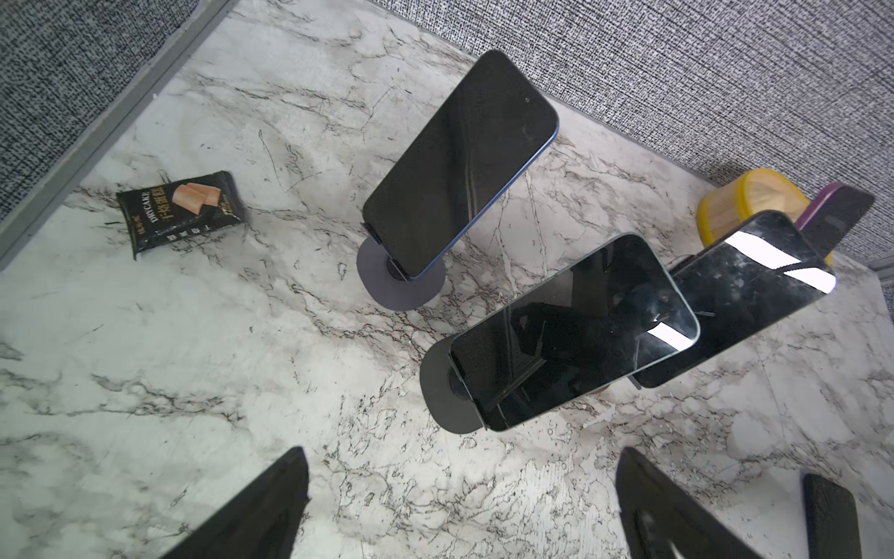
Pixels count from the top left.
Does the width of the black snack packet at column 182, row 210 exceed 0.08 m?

no

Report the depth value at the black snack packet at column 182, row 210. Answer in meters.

0.241 m

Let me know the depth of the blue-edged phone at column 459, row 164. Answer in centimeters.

21.3 cm

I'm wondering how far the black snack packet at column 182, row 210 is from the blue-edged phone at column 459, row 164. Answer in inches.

8.6 in

